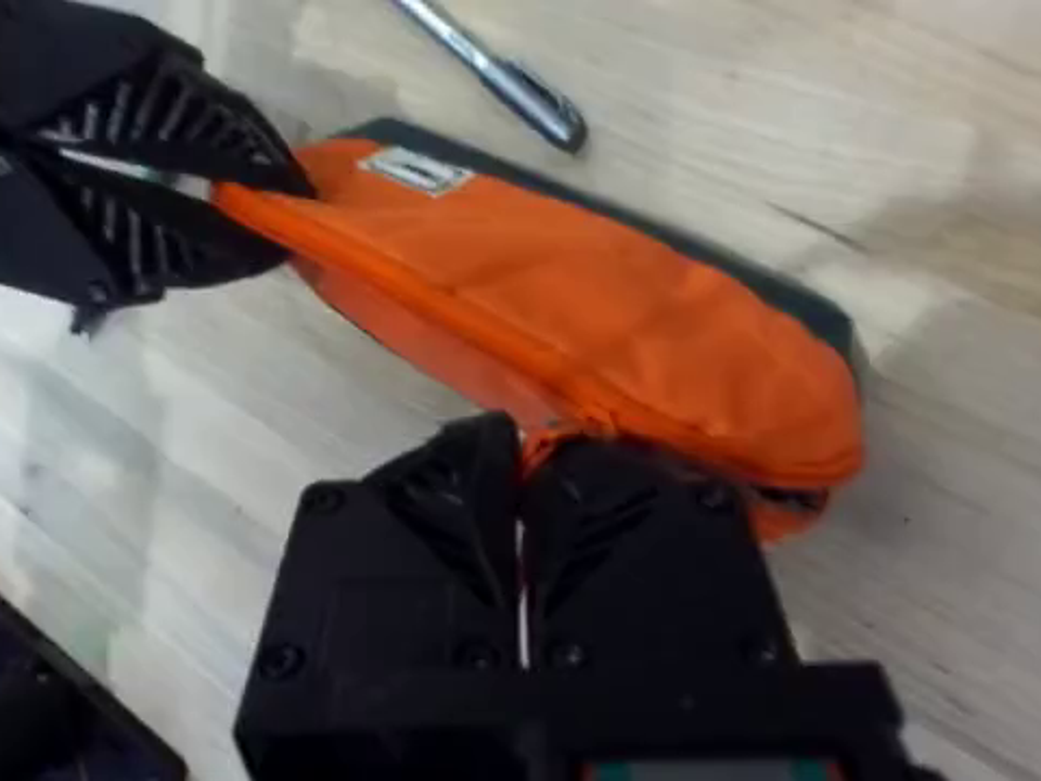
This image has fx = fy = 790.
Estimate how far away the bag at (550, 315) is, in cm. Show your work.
True size ≈ 20.7 cm
Edge pixels: (230, 184), (862, 443)
Apparent size = √((862 − 230)² + (443 − 184)²) = 683 px
Distance = focal length × true size / apparent size = 790 × 20.7 / 683 = 23.9 cm
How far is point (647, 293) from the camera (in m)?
0.23
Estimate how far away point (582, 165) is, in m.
0.30
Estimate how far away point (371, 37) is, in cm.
33.2
